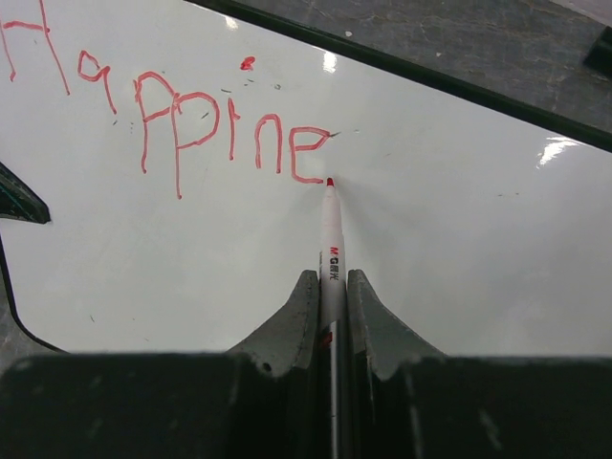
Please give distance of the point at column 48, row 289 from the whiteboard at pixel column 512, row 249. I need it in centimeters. 31.6 cm
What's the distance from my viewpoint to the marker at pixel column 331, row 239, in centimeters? 15.1 cm
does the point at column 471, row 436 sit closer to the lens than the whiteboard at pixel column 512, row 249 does yes
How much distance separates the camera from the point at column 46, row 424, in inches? 1.3 in
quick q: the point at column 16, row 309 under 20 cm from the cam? no
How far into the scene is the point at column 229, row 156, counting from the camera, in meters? 0.206 m
